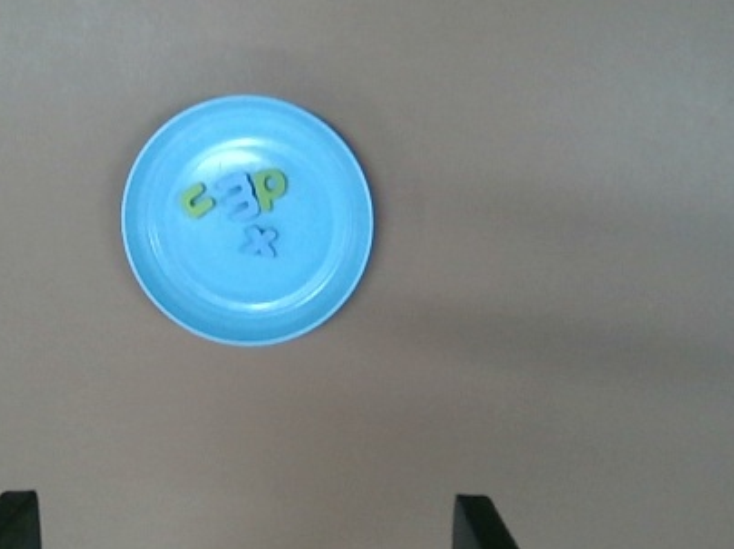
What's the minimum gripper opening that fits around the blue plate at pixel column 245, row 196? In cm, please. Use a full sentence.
The true width of the blue plate at pixel column 245, row 196 is 20 centimetres.
